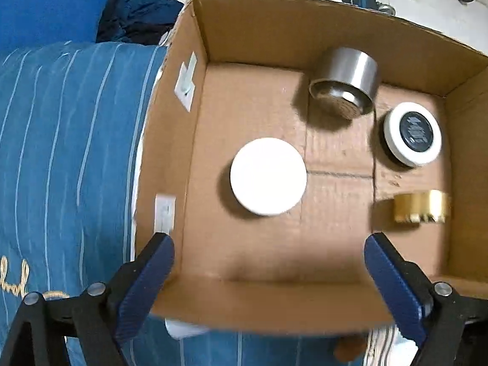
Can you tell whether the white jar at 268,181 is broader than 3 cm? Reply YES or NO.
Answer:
YES
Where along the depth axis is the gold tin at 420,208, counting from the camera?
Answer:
roughly 21.4 cm
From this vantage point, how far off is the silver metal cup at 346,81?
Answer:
roughly 21.9 cm
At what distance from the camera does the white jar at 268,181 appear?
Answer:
roughly 22.2 cm
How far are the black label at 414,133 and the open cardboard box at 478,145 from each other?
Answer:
roughly 9.1 cm
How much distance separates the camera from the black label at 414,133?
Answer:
roughly 25.1 cm
